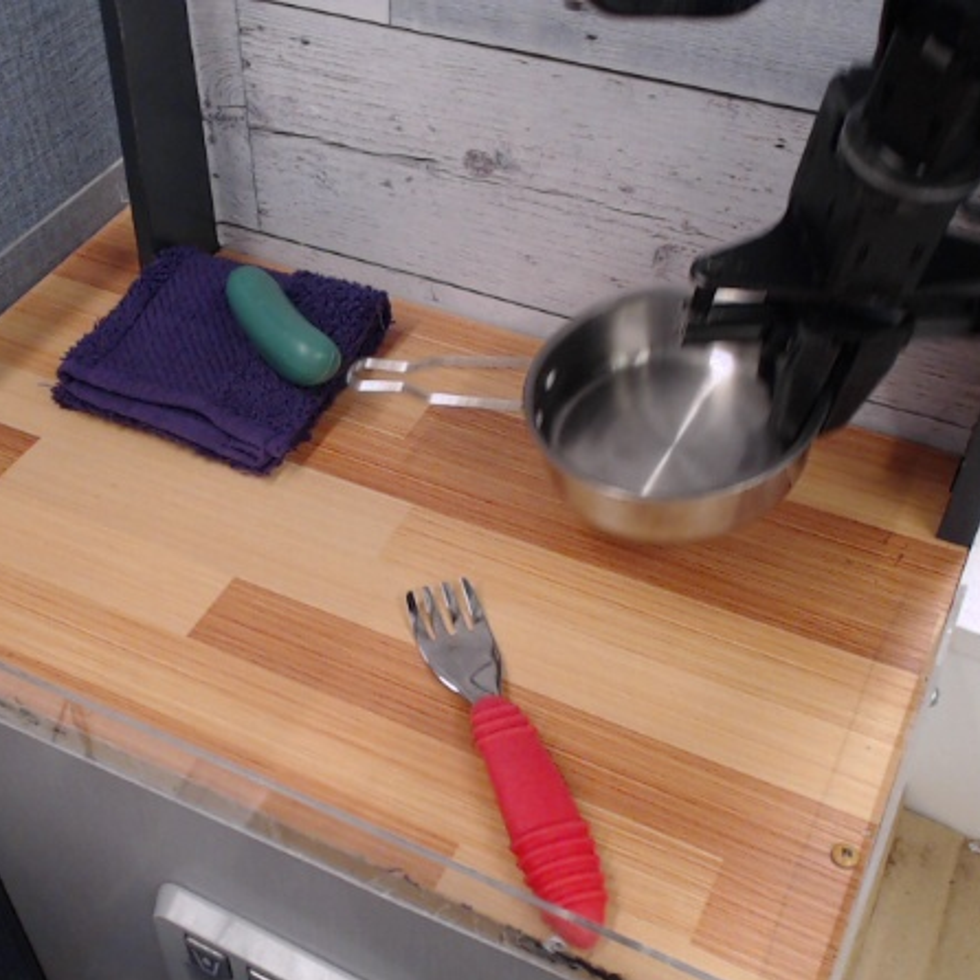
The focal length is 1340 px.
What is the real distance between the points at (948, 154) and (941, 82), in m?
0.020
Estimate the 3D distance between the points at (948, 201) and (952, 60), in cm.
4.0
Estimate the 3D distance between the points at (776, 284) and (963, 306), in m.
0.069
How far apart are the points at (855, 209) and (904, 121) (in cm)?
2.8
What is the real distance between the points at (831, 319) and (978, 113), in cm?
8.6
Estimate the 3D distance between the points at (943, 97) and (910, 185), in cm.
2.5
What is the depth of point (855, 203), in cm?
37.3
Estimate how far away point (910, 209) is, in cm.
37.1
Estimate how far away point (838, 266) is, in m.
0.389
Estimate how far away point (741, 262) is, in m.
0.401
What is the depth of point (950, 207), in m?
0.371
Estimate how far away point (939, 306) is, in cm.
41.9
